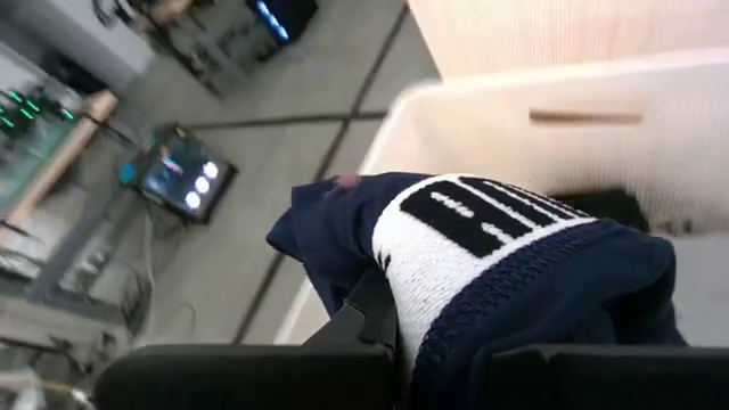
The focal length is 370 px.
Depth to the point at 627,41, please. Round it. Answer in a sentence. The point at 627,41 is at a depth of 0.3 m.
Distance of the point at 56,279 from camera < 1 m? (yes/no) no
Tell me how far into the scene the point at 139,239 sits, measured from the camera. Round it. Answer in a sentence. The camera's distance to the point at 139,239 comes out to 2.7 m.
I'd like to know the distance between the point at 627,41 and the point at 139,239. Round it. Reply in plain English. Straight-line distance, the point at 627,41 to the point at 139,239: 3.1 m.
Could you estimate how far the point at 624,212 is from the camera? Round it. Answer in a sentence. The z-distance from the camera to the point at 624,212 is 0.3 m.
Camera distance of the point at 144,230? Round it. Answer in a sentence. The point at 144,230 is at a depth of 2.7 m.
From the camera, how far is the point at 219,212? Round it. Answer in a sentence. The point at 219,212 lies at roughly 2.5 m from the camera.
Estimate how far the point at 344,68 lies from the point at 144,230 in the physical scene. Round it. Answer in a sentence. A string stretched from the point at 144,230 to the point at 344,68 would measure 1.9 m.
